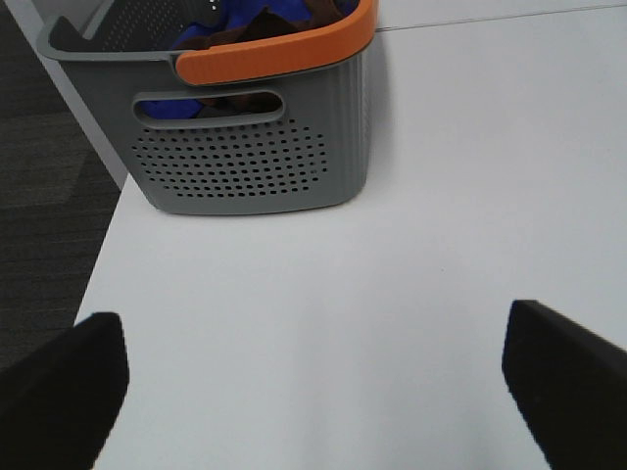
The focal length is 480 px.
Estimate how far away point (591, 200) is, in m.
0.450
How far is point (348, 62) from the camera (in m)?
0.352
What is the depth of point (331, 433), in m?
0.343
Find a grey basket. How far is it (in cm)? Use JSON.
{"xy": [297, 157], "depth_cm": 42.2}
